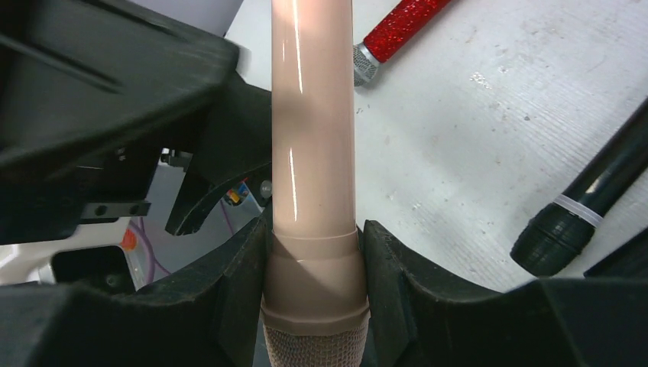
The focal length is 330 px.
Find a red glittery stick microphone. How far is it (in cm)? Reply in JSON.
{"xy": [372, 46], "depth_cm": 40.0}
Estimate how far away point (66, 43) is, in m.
0.095
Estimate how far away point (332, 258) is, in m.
0.119
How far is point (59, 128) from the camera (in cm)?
9.4
